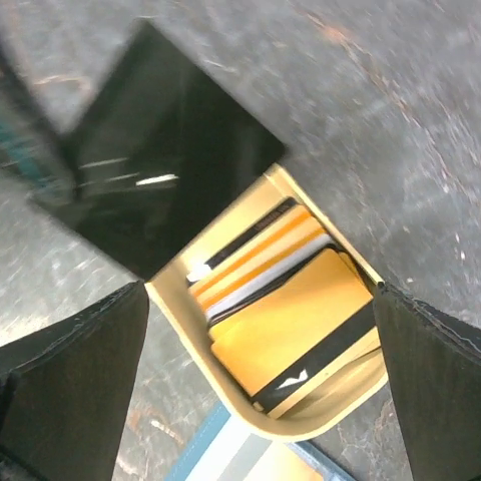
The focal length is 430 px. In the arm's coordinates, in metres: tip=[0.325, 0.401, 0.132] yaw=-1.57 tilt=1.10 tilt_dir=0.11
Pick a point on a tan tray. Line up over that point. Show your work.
Tan tray: pixel (303, 428)
Going straight down, the gripper lands at: (294, 305)
Error right in the image ≈ 0.003 m
Error up in the image ≈ -0.062 m
Image right, in the arm's axes = (cos(yaw), sin(yaw)) = (cos(-1.57), sin(-1.57)) = (0.001, -1.000)
Image up, in the arm's axes = (-sin(yaw), cos(yaw)) = (1.000, 0.001)
Move = error right × image right + error up × image up = 0.003 × (0.001, -1.000) + (-0.062) × (1.000, 0.001) = (-0.062, -0.003) m
New position = tip + move = (0.325, 0.401) + (-0.062, -0.003) = (0.263, 0.398) m
Length of the move = √((-0.062)² + (-0.003)²) = 0.062 m
Lined up to begin with (within 0.02 m)? 0.062 ≥ 0.02, so no
